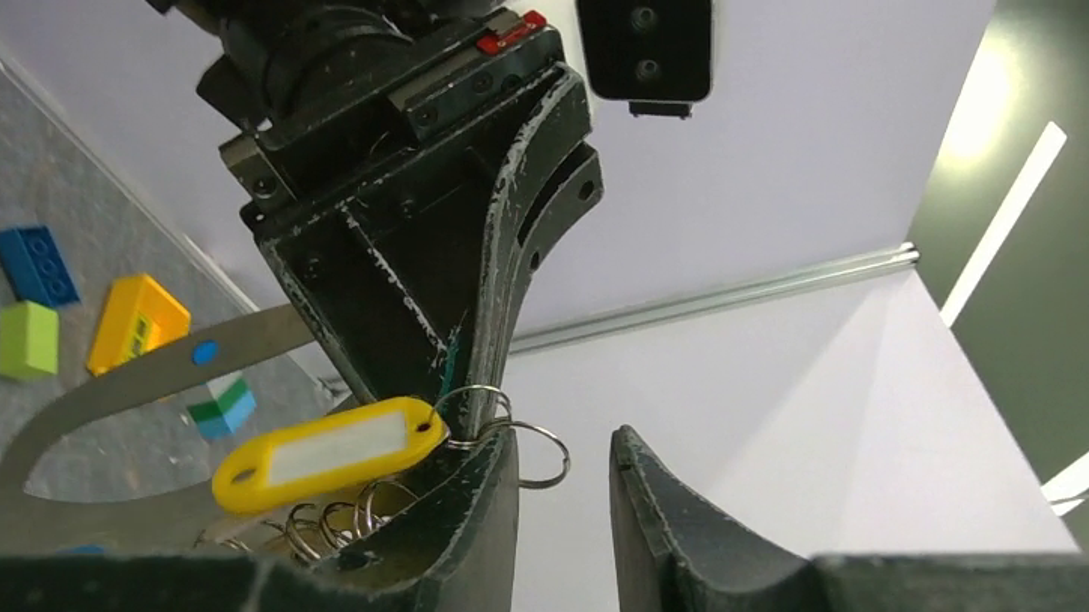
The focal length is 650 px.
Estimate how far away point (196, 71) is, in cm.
62.3
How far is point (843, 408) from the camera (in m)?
0.908
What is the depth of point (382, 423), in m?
0.147
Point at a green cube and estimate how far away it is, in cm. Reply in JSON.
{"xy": [26, 319], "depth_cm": 46.5}
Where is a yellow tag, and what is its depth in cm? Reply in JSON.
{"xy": [336, 451], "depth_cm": 14.3}
